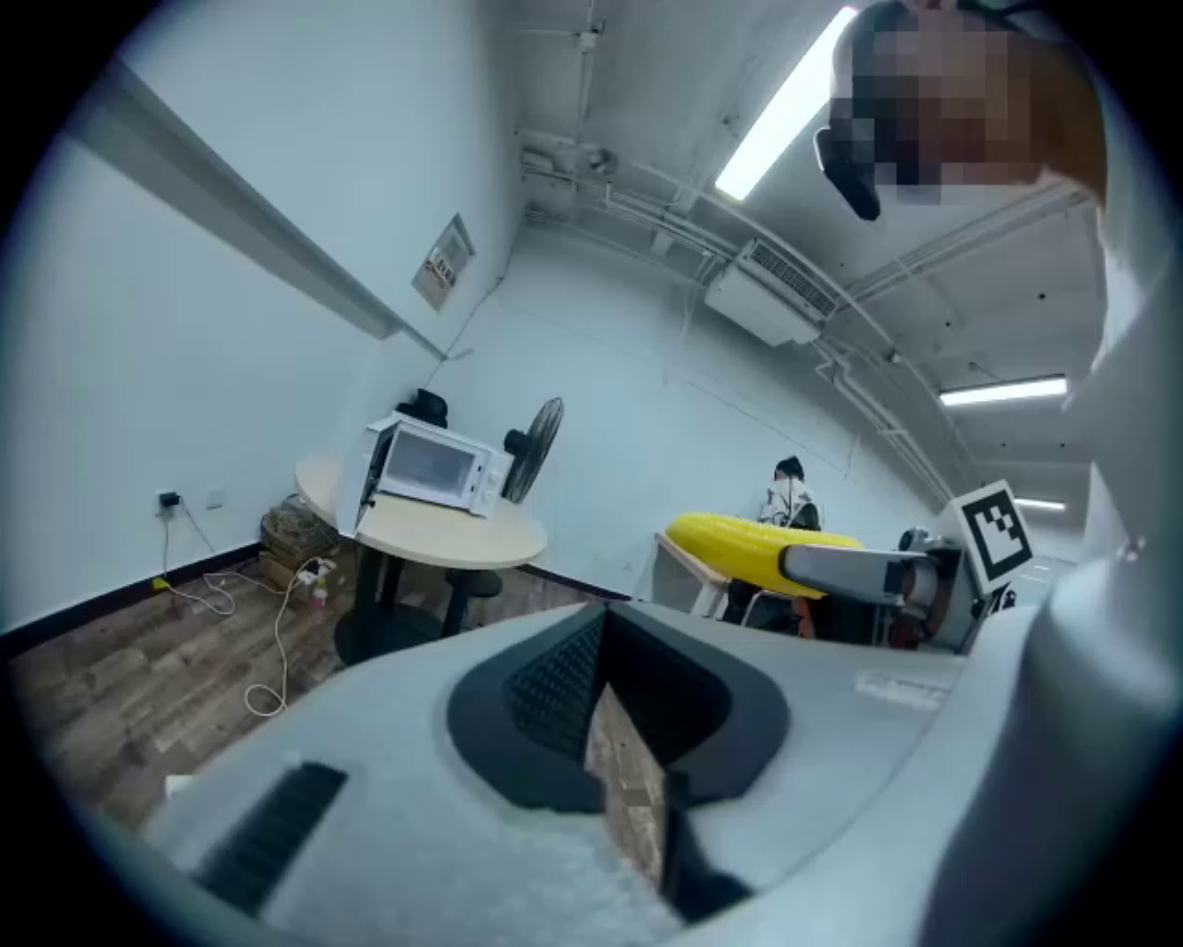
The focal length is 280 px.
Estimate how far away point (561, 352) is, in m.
2.270
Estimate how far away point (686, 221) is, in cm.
170.2
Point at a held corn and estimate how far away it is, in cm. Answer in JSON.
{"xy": [758, 546], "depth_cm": 18.3}
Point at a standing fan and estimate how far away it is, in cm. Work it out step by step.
Pixel: (533, 444)
Endpoints: (506, 435), (546, 455)
Size in pixels = sqrt((546 - 506)**2 + (455 - 435)**2) = 45 px
Actual size ~ 29.0 cm
Distance from the camera = focal length * actual size / size in pixels = 280 * 29.0 / 45 = 180.4 cm
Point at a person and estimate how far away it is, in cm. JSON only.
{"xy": [792, 498], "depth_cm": 127.5}
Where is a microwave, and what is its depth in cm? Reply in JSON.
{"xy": [435, 465], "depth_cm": 99.9}
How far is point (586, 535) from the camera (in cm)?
239.9
